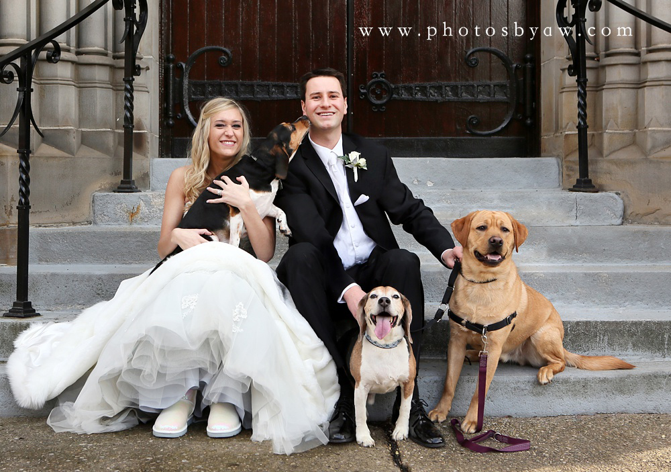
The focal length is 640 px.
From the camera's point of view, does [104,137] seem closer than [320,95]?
No

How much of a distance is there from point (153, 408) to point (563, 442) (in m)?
1.70

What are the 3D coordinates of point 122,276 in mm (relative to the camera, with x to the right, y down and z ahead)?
(-1232, 233, 3725)

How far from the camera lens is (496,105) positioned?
5.46 metres

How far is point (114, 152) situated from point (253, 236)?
2083mm

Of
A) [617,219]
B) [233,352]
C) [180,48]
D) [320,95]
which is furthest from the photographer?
[180,48]

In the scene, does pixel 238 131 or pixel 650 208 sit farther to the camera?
pixel 650 208

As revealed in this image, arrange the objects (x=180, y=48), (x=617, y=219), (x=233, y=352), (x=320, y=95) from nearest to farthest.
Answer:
(x=233, y=352) < (x=320, y=95) < (x=617, y=219) < (x=180, y=48)

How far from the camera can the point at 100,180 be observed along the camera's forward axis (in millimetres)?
4555

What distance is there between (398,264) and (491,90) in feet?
10.2

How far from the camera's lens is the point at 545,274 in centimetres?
369

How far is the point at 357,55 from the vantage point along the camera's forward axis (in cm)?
551

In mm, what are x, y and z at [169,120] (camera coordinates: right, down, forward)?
(-1380, -959, 5352)

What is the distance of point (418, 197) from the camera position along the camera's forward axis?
175 inches

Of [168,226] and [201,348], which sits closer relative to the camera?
[201,348]

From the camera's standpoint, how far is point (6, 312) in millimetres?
3480

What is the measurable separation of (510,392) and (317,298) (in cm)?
99

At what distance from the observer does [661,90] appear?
4520mm

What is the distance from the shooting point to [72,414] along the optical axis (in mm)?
2729

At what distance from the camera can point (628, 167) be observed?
14.7ft

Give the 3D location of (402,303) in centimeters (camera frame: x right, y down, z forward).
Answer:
(27, 27, 260)

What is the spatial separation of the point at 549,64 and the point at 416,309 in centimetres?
315

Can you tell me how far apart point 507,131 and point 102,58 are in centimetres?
329
